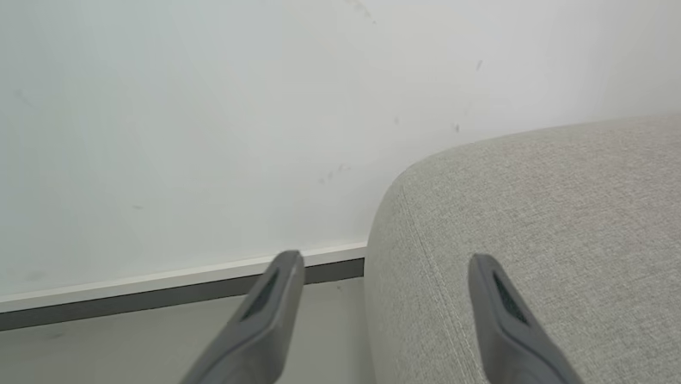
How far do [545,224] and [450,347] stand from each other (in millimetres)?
97

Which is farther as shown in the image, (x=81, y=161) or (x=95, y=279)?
(x=95, y=279)

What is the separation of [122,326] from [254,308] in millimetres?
725

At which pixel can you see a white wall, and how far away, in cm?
[185, 67], 55.6 cm

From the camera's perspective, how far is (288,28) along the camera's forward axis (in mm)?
540

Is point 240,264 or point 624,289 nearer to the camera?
point 624,289

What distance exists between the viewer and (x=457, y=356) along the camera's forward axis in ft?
0.682

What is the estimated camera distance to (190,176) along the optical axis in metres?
0.625

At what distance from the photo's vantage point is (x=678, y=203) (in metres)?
0.227

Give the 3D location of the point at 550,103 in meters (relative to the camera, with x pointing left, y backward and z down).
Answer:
(-0.307, -0.602, -0.131)

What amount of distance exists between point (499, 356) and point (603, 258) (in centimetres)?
17.0

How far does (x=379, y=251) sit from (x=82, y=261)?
1.796ft

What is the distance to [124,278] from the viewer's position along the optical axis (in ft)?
2.299

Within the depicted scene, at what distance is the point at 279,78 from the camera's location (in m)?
0.567

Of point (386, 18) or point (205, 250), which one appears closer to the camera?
point (386, 18)

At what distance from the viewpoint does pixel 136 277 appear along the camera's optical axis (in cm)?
69.9

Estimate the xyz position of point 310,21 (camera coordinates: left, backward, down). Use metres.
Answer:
(0.035, -0.537, -0.203)

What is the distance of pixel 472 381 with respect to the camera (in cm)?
19.1
